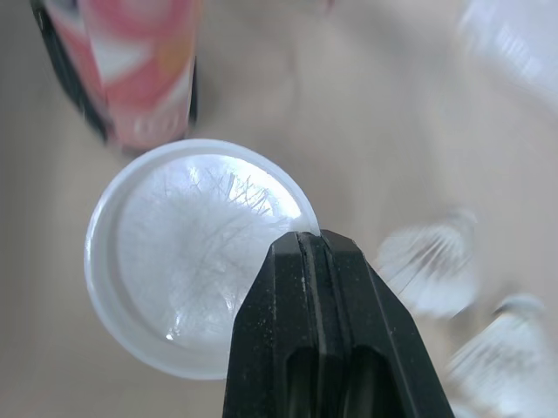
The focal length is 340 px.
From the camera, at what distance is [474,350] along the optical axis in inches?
9.68

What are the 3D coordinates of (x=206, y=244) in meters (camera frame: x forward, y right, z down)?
(0.106, -0.023, 0.011)

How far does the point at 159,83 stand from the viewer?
0.158 metres

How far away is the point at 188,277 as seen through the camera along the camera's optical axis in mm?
104

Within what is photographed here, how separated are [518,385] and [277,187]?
0.258 meters

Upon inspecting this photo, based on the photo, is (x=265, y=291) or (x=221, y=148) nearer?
(x=265, y=291)

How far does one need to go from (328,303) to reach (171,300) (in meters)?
0.057

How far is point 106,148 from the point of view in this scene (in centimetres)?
22.1

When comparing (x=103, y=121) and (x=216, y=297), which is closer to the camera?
(x=216, y=297)

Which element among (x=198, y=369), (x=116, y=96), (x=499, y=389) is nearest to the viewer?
(x=198, y=369)

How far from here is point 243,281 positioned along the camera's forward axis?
0.345ft

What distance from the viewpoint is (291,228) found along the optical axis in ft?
0.345

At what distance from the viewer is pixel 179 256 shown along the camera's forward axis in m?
0.104

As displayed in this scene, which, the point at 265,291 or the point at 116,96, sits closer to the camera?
the point at 265,291

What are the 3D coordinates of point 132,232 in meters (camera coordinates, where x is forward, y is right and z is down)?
(0.102, -0.044, 0.007)

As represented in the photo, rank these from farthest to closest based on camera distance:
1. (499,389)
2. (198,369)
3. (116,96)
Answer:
(499,389), (116,96), (198,369)

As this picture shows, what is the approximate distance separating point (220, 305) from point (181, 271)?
1.6 centimetres

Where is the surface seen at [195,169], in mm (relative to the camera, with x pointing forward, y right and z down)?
(104, -26, -12)

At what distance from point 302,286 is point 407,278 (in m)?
0.213

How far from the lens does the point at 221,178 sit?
0.106 meters

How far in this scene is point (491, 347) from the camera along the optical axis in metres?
0.247
